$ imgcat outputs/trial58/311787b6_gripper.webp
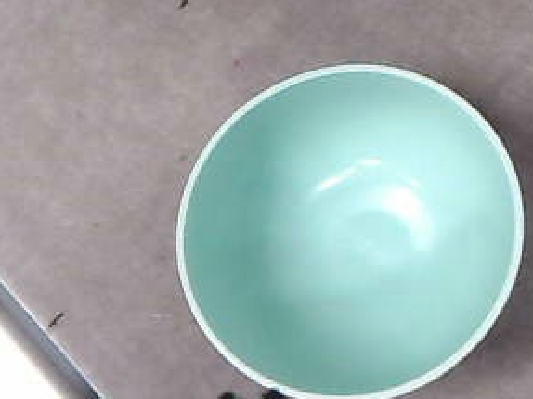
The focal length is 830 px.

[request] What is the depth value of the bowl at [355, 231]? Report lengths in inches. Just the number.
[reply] 13.3
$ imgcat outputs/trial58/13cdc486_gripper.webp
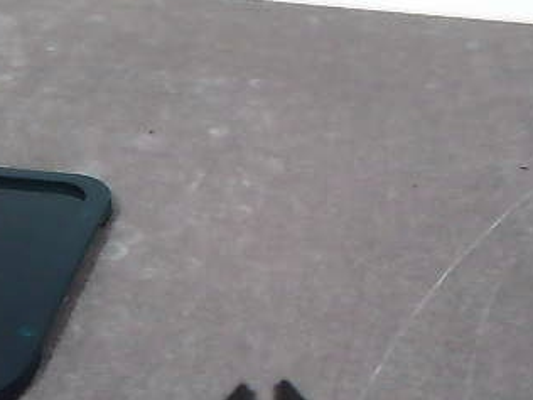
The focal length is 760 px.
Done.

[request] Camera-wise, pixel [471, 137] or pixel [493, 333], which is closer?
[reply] pixel [493, 333]
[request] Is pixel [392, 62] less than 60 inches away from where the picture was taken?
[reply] Yes.
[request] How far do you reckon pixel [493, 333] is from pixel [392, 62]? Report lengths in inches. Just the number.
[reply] 12.4
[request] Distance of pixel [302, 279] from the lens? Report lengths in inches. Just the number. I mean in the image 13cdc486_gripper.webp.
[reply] 13.6
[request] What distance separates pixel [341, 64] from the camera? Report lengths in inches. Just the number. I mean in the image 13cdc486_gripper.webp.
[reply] 22.9
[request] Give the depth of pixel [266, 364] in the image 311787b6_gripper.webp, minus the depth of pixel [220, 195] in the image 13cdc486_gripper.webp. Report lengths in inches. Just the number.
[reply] -4.4
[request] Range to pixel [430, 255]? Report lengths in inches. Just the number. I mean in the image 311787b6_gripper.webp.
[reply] 12.8
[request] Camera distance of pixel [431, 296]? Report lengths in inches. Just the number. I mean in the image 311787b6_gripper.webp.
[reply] 12.4
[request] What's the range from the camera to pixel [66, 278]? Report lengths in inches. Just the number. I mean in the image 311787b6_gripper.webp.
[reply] 14.7
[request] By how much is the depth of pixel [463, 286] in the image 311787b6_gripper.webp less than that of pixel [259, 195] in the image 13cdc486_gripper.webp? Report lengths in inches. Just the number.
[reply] 4.0
